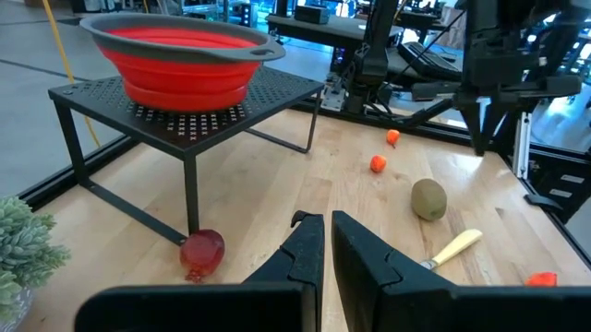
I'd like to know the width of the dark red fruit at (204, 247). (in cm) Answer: 4.1 centimeters
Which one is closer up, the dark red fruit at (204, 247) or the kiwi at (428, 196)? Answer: the dark red fruit
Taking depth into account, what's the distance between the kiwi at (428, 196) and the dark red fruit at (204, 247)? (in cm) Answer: 32.6 centimeters
